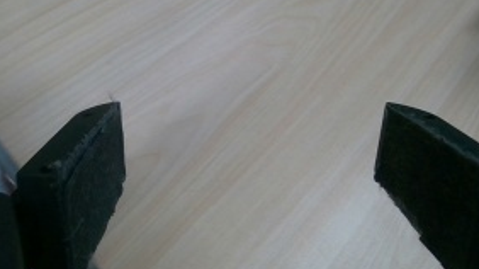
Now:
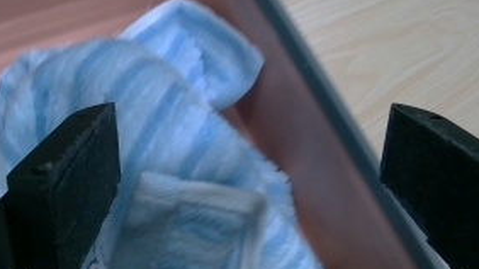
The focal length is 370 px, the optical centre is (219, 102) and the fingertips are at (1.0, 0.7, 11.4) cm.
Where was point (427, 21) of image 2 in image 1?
[253, 38]
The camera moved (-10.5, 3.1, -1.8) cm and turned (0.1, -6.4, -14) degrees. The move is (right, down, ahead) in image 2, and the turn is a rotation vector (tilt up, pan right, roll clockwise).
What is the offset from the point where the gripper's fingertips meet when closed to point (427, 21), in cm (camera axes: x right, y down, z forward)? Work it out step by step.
Match in image 1: (253, 38)
Lens distortion: small
Corrected for the turn = (253, 38) rotated by (-0.1, 6.4, 14) degrees = (310, 53)
Disparity in x = 310 - 427 = -117 px
Pixels from centre = 310 - 219 = 91 px
Depth = (focal length · move right - pixels from centre · move ahead) / disparity = (370 · (-10.5) - 91 · (-1.8)) / (-117) = (-3885 - (-163.8)) / (-117) = -3721.2 / (-117) = 31.8 cm
Right of the camera = (x - centre x) · depth / focal length = (427 - 219) · 31.8 / 370 = 17.9 cm
Down from the camera = (y - centre y) · depth / focal length = (21 - 102) · 31.8 / 370 = -7.0 cm
Offset = (right, down, depth) - fingertips = (17.9, -7.0, 31.8) - (1.0, 0.7, 11.4) = (16.9, -7.7, 20.4) cm
Between the fingers? no
